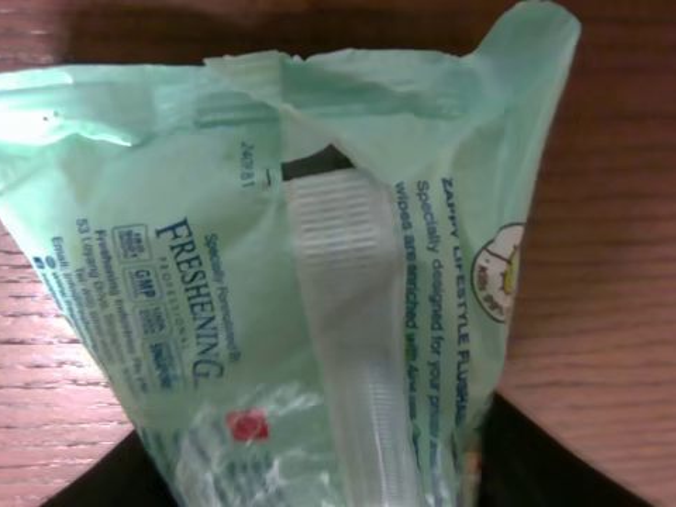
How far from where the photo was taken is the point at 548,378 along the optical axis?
10.6cm

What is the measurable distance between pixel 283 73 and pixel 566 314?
0.252 ft

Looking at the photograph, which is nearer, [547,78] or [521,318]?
[547,78]

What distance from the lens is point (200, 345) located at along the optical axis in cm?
6.8

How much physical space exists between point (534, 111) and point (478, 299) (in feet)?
0.099

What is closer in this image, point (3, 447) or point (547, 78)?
point (547, 78)

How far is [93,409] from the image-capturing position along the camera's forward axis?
9.6 centimetres

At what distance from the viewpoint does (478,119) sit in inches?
2.74

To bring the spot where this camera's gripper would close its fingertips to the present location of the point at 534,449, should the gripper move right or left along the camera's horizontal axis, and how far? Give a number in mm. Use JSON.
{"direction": "right", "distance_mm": 32}

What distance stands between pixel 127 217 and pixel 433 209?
0.150 feet

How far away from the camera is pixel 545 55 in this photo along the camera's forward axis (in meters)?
0.072

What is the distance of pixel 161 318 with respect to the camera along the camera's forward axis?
0.068m

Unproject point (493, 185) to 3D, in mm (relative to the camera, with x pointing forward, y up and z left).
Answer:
(70, 10, -24)

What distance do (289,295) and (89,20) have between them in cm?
5.2

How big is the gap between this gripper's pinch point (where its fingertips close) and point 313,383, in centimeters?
2.9

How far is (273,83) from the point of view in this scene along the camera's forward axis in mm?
68

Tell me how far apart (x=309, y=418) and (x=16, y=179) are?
0.192 feet

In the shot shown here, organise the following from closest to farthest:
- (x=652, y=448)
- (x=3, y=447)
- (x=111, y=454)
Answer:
1. (x=111, y=454)
2. (x=3, y=447)
3. (x=652, y=448)

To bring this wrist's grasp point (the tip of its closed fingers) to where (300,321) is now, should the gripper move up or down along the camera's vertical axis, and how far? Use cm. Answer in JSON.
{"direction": "up", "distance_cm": 2.4}

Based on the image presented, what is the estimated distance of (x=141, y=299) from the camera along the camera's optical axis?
0.068 m

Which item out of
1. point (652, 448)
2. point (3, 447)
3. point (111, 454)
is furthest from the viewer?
point (652, 448)

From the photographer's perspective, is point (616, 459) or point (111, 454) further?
point (616, 459)

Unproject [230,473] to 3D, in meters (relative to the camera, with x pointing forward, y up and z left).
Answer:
(0.067, -0.033, 0.016)

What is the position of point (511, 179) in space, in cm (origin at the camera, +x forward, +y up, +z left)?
(7.1, 1.1, -2.6)

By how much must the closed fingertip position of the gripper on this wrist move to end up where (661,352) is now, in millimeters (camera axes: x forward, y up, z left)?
(13, 12, -78)

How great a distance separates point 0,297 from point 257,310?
5.4cm

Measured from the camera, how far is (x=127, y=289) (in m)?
0.068
